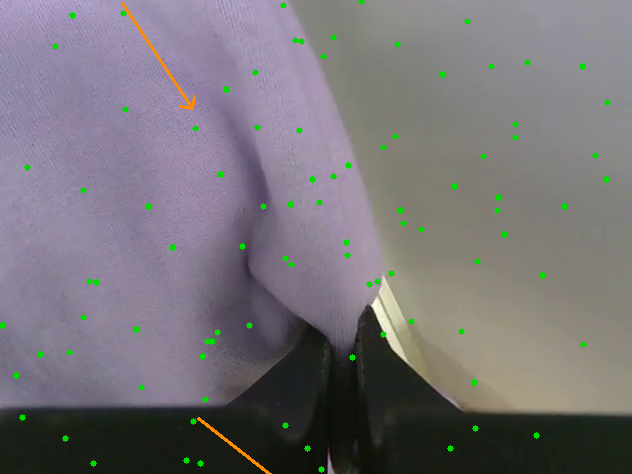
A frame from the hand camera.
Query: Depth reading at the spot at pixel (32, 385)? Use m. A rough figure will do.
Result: The spot at pixel (32, 385) sits about 0.15 m away.
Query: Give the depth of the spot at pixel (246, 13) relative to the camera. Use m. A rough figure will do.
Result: Depth: 0.13 m.
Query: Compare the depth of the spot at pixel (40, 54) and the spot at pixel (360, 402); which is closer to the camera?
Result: The spot at pixel (360, 402) is closest.
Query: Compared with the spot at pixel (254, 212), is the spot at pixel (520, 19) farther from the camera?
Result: no
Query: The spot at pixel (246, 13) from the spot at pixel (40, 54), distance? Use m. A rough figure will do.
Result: Around 0.05 m, point to point.
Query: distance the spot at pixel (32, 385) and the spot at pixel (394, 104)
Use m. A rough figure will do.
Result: Just about 0.13 m.
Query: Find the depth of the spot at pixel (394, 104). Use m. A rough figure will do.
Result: I'd say 0.16 m.
